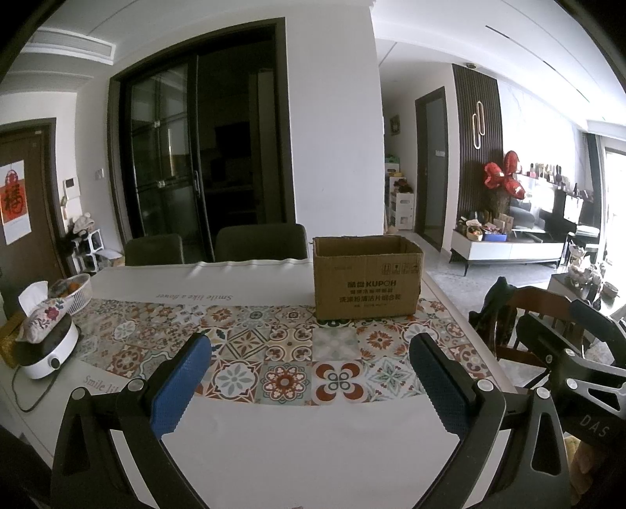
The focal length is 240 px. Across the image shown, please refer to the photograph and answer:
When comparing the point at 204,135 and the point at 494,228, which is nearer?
the point at 204,135

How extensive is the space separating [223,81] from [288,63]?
53.4 centimetres

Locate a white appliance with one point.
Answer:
(47, 352)

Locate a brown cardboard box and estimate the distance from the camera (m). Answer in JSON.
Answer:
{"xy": [367, 277], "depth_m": 0.474}

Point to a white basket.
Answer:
[78, 292]

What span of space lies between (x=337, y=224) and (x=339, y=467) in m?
1.459

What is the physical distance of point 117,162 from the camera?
1.404m

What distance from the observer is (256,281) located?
2.348 ft

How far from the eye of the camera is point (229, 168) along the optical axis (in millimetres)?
1596

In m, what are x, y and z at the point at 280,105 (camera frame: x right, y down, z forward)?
(-0.188, -1.009, 1.258)

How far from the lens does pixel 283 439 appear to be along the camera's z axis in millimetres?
272

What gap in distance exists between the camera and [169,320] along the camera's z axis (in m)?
0.536

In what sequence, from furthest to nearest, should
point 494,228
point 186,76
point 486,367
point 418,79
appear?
point 418,79, point 494,228, point 186,76, point 486,367

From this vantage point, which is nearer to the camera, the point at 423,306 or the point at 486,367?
the point at 486,367

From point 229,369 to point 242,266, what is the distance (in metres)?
0.480

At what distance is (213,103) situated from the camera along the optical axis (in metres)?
1.366

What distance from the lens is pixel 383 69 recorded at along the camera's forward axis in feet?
7.174

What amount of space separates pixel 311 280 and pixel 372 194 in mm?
1026

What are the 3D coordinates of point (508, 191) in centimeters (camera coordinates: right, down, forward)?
(211.5, -80.2, 183.4)

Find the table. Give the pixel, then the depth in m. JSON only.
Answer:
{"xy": [313, 462], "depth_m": 0.237}

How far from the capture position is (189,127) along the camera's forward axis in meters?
1.385
